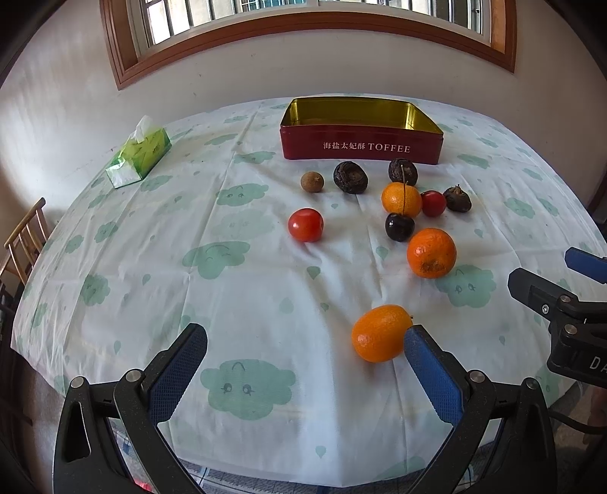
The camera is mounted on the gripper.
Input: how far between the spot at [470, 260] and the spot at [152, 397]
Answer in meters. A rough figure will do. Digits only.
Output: 0.25
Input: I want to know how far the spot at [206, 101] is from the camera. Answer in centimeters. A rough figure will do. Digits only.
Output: 63
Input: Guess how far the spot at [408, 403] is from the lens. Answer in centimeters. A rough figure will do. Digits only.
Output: 12
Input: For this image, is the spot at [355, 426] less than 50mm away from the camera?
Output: nope
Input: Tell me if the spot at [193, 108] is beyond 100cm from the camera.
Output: nope
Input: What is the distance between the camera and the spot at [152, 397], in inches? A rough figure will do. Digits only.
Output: 2
